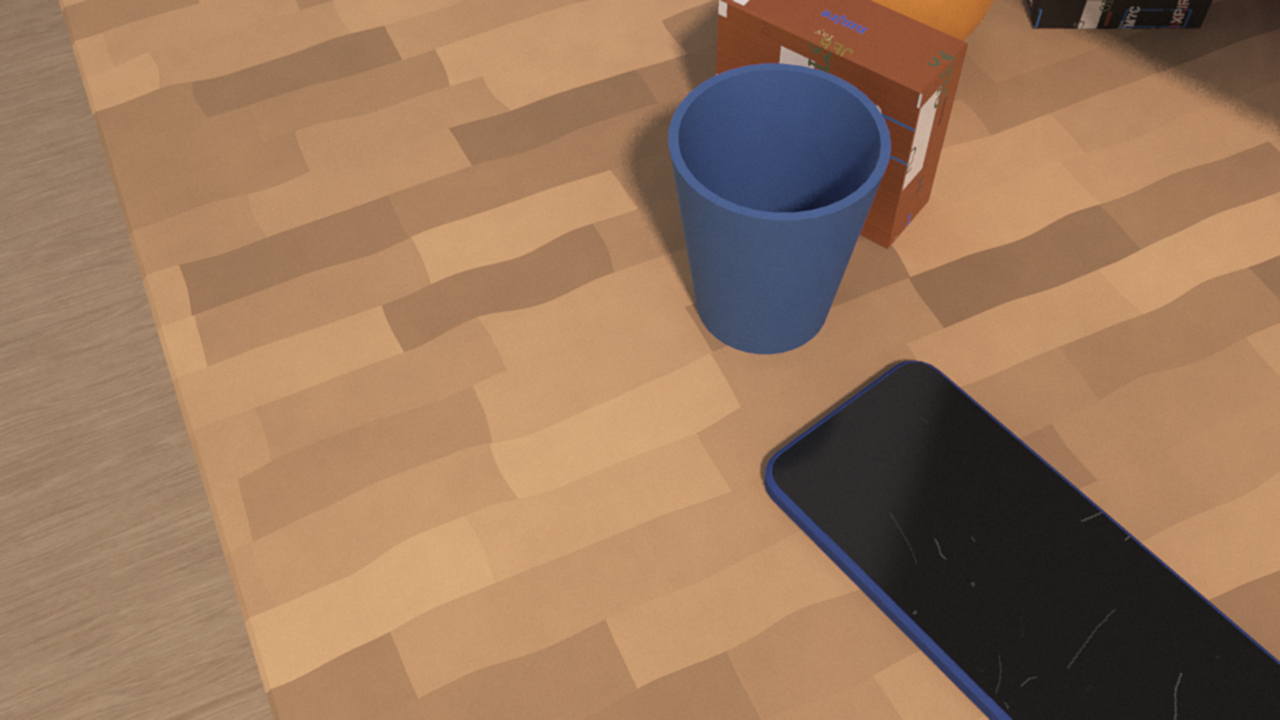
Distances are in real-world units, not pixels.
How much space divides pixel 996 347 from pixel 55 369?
142.9cm

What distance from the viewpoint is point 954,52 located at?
403 millimetres

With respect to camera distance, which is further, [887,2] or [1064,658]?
[887,2]

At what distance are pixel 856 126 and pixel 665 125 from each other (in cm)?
11.9

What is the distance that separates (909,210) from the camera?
45.1cm

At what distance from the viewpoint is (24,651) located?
134.8 cm

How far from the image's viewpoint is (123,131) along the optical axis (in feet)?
1.630

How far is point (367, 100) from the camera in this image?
0.505 m

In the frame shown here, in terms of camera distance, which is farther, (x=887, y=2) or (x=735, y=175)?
(x=887, y=2)

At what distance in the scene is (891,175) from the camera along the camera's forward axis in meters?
0.426

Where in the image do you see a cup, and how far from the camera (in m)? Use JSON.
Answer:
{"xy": [774, 167], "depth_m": 0.423}

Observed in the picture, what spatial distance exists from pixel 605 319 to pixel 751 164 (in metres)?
0.074

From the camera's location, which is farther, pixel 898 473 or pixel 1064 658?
pixel 898 473

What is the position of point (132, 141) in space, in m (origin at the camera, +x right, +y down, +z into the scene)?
(-0.202, -0.087, 0.494)

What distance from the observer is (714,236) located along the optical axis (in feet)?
1.236

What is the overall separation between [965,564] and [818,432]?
0.062 metres

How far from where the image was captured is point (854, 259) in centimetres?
45.2

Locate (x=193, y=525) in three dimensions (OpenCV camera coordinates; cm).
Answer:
(-51.6, 19.1, 143.5)
